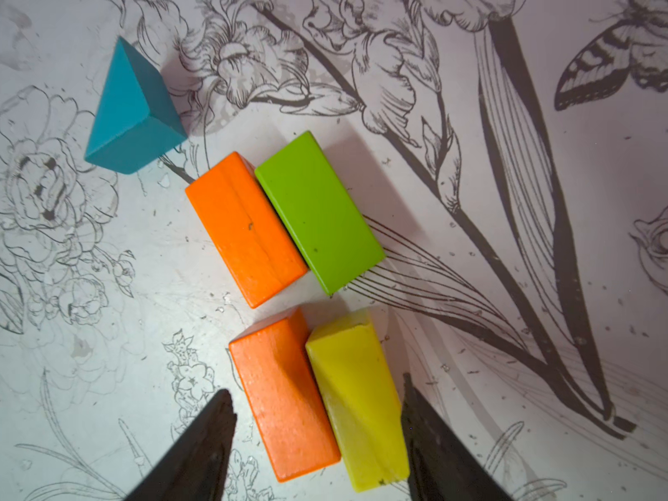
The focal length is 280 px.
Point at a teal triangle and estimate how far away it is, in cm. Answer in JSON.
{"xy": [137, 127], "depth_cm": 13.4}
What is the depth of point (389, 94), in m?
0.145
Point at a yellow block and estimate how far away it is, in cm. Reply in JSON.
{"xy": [343, 347], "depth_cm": 12.1}
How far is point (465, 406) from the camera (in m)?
0.139
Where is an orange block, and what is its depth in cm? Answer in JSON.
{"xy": [265, 263], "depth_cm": 12.4}
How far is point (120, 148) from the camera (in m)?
0.140
